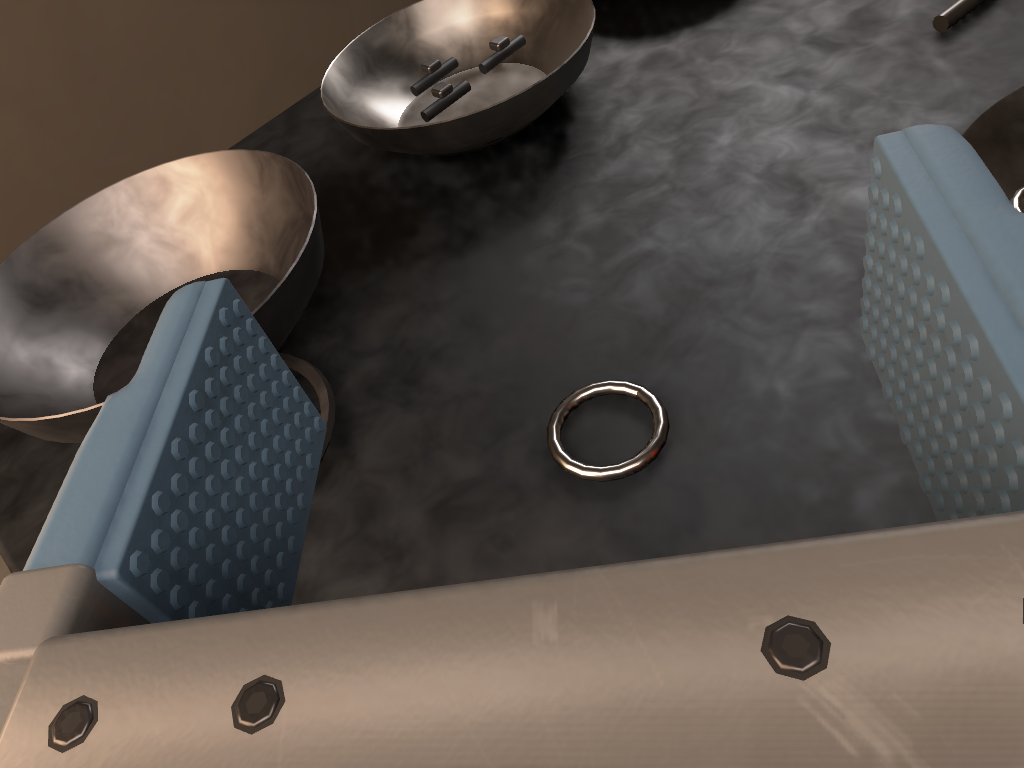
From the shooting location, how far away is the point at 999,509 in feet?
0.278

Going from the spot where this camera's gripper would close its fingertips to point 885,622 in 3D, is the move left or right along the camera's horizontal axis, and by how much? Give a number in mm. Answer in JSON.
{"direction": "right", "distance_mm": 20}

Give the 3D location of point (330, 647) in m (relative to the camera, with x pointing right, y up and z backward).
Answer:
(-0.015, -0.022, -0.070)

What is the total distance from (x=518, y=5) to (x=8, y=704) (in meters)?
1.326

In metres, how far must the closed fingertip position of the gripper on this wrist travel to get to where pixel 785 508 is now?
0.575

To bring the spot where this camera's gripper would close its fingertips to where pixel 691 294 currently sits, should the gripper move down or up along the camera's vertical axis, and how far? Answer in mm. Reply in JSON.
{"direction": "up", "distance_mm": 79}

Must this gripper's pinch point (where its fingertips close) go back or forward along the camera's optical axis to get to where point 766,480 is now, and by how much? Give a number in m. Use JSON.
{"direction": "forward", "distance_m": 0.544}

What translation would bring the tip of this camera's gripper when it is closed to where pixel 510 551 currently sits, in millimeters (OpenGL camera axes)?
(-8, -155, -563)

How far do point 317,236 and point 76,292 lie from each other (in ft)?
1.269

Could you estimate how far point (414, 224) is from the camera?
41.49 inches

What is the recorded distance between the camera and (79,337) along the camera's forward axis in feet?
3.371

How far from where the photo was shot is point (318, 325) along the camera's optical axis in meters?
0.967

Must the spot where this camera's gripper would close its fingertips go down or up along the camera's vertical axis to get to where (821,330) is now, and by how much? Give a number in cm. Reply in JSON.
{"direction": "up", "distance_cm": 3.7}

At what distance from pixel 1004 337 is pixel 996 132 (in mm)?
900

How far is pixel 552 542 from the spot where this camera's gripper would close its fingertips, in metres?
0.578

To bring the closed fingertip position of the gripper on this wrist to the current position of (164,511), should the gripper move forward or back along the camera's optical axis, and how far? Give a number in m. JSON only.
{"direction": "back", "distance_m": 0.030}

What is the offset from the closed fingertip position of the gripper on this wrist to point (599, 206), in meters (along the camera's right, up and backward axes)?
(0.098, 0.200, -0.847)

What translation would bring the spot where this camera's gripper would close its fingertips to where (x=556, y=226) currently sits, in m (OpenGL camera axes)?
(0.046, 0.175, -0.843)

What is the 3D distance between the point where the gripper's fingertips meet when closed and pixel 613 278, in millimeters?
770

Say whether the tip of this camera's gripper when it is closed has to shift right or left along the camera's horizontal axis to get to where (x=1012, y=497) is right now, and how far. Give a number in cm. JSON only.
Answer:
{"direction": "right", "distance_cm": 4.4}
